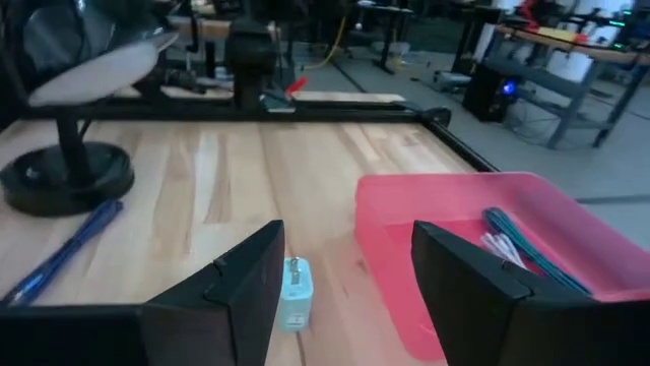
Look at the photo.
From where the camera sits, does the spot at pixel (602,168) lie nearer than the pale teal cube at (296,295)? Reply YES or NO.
NO

